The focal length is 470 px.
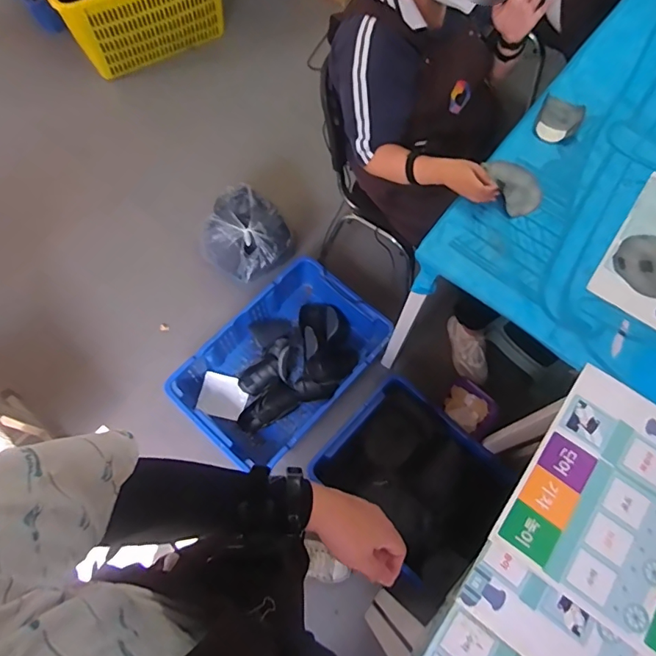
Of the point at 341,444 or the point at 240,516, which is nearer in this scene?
the point at 240,516

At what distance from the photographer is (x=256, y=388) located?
5.524 feet

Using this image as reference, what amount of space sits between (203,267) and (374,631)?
53.23 inches

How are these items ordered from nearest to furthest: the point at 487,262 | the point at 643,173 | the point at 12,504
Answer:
the point at 12,504 < the point at 487,262 < the point at 643,173

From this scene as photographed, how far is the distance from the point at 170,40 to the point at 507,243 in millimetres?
2138

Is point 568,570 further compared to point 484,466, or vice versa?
point 484,466

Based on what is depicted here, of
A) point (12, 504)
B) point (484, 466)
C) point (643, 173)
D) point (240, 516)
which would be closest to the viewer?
point (12, 504)

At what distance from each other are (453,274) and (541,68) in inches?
57.15

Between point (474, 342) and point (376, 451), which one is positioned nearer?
point (376, 451)

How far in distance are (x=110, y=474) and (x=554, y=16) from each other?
2.27 m

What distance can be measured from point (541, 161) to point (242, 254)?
960 millimetres

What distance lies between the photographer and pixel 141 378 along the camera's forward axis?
1796 millimetres

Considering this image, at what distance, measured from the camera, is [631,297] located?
1.00 metres

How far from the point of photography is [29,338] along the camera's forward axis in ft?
5.82

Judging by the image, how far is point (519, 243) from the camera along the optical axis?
1058mm

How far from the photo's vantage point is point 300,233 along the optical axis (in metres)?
2.05

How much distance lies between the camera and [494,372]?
172.6cm

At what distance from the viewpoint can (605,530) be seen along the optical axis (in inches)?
33.09

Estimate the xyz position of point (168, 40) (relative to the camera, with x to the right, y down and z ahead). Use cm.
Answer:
(-79.0, -142.2, 233.3)

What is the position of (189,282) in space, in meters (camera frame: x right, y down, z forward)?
(-0.539, -0.176, 1.834)

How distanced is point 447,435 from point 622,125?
974 millimetres

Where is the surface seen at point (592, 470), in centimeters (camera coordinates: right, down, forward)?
(48.3, 26.1, 87.5)

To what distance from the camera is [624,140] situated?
3.969ft
